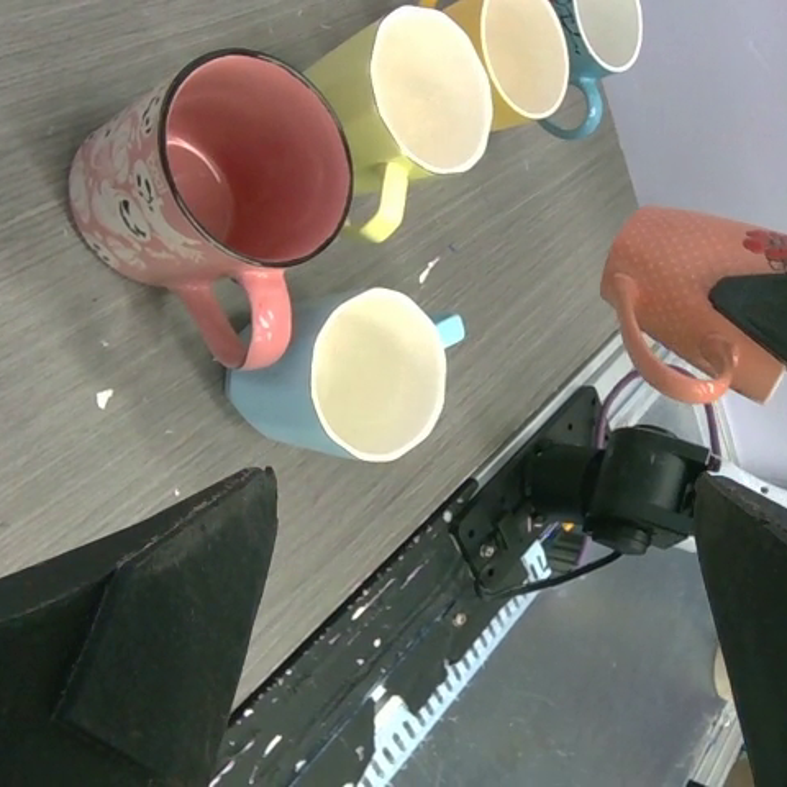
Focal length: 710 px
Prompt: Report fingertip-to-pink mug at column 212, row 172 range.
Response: approximately 30.0 centimeters

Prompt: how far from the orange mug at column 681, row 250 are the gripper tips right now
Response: approximately 22.9 centimeters

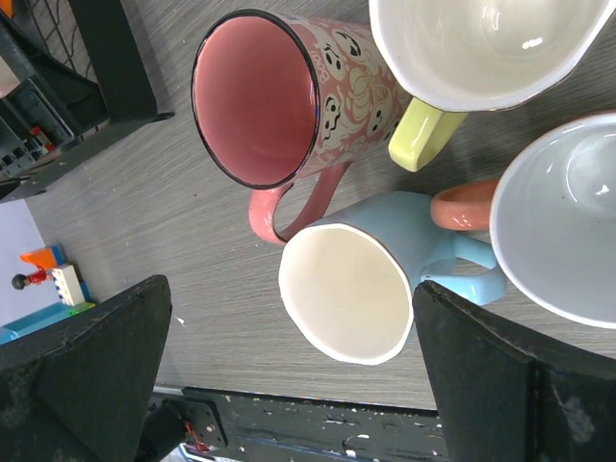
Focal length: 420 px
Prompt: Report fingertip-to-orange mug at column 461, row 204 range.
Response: approximately 10.2 centimeters

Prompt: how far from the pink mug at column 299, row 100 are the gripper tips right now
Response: approximately 17.9 centimeters

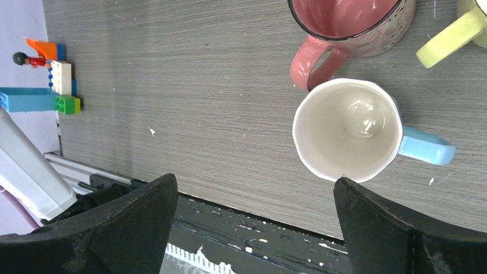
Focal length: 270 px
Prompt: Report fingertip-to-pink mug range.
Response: approximately 13.1 centimeters

